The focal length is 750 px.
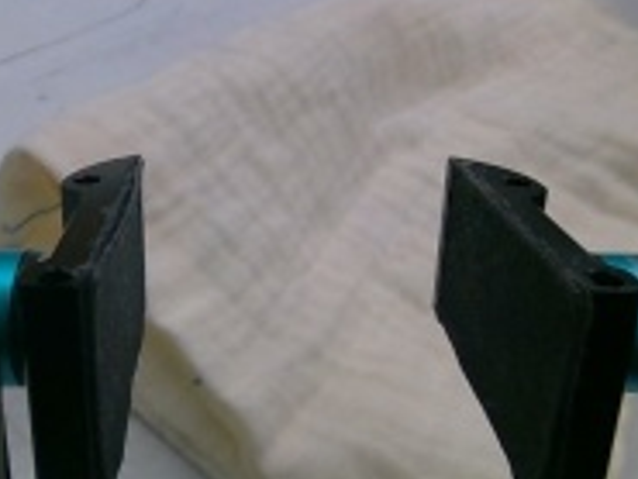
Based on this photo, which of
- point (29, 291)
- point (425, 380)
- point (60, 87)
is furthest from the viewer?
point (60, 87)

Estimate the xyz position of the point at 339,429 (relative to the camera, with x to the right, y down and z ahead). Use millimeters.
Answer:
(3, 37, 151)

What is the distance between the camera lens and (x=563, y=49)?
0.982 feet

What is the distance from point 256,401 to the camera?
147 mm

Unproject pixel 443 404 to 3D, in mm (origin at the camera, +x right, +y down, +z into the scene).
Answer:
(25, 34, 162)

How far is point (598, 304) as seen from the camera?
0.074m

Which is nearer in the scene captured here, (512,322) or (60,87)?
(512,322)

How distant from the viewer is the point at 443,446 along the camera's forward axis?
155 mm

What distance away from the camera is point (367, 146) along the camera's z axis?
8.62 inches

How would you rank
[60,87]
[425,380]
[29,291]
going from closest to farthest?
[29,291] < [425,380] < [60,87]

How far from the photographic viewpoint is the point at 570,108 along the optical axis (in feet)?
0.877

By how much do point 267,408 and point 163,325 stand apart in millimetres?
26

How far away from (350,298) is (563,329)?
4.36 inches

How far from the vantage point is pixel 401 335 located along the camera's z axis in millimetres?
185

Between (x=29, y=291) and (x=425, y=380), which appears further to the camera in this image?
(x=425, y=380)

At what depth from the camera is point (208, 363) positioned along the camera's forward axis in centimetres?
14.7

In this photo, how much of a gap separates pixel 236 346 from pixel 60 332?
84mm

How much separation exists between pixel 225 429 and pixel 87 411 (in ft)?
0.246

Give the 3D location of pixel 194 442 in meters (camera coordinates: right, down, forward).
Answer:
(-0.025, 0.039, 0.147)

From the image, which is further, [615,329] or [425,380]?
[425,380]

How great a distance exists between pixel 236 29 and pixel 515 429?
196mm

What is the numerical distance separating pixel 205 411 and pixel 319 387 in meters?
0.025

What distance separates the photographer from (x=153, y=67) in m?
0.224
